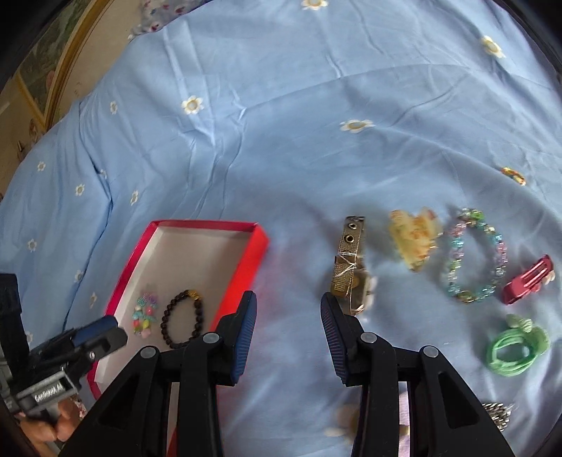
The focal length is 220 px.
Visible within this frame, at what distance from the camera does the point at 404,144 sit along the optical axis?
0.606 feet

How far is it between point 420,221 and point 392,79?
26.0 cm

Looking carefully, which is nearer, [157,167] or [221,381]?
[221,381]

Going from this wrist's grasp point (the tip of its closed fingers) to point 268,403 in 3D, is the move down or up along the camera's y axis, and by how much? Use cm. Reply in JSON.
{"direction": "down", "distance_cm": 7.6}

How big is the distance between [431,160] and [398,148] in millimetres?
38

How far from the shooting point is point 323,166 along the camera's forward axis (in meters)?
0.22

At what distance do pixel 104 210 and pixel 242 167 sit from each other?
648mm

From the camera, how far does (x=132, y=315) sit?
23.1cm

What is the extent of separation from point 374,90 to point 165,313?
402 millimetres

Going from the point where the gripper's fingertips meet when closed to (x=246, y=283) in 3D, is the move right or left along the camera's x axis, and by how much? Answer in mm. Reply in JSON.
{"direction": "left", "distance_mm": 34}

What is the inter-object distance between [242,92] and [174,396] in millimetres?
469

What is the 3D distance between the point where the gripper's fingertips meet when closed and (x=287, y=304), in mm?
36

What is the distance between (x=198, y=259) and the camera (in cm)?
23.3

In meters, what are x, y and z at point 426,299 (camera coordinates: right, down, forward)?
(0.093, 0.039, 0.117)

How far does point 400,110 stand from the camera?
8.64 inches

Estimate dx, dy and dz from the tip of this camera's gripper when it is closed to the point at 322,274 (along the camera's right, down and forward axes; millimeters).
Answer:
(28, -11, 35)

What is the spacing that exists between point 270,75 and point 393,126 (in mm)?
241

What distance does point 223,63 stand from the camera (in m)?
0.31

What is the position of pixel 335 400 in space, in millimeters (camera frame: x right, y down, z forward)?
(31, 100, 106)

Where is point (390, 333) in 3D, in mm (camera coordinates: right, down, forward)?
(67, 59, 117)

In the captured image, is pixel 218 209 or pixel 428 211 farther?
pixel 218 209

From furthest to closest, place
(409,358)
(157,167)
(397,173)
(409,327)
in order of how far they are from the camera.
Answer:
(157,167)
(397,173)
(409,327)
(409,358)

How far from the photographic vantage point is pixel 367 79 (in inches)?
9.68

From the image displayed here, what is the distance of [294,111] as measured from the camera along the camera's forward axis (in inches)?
12.19

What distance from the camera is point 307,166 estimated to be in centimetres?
23.5

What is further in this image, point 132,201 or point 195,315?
point 132,201

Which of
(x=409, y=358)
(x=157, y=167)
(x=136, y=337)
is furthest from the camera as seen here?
(x=157, y=167)
